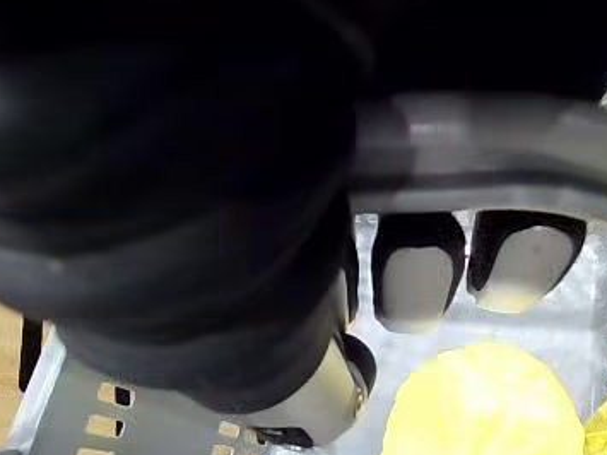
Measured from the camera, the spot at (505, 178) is 8 centimetres away.
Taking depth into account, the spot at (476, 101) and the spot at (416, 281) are 4 centimetres apart.
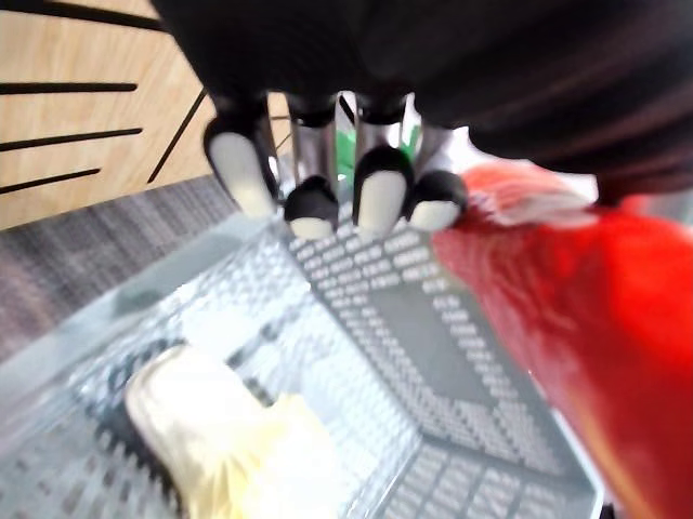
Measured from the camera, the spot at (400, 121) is 9 centimetres away.
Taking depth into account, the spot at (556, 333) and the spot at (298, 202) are 8 centimetres apart.
